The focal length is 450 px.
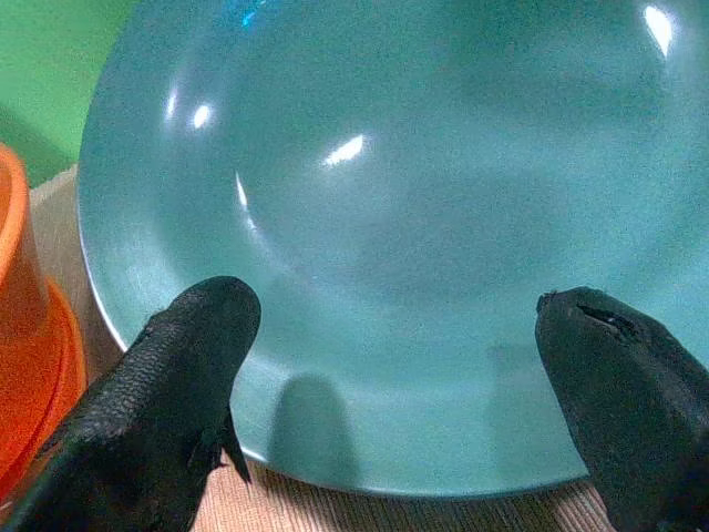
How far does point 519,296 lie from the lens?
0.116 m

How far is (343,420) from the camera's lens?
11.4 cm

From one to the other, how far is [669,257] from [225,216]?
134mm

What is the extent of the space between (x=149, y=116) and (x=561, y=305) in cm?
16.3

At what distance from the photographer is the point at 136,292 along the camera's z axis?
5.77 inches

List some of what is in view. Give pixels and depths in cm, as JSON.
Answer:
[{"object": "orange dish", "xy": [28, 334], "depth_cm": 14.0}, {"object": "teal plate", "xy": [421, 212], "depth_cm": 13.8}]

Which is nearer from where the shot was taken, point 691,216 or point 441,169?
point 691,216

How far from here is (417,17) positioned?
6.19 inches

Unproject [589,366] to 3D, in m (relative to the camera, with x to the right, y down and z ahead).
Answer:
(0.042, 0.018, 0.081)

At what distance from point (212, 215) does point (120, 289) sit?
3.9 cm

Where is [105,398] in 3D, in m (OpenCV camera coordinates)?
(-0.034, 0.018, 0.060)

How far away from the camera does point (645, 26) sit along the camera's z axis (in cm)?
12.7

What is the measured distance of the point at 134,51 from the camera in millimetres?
180

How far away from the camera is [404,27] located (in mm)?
159

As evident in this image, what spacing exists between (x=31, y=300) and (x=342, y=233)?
3.93 inches

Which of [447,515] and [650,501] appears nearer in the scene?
[650,501]

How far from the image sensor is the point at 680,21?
0.122 metres

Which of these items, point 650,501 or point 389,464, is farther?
point 389,464
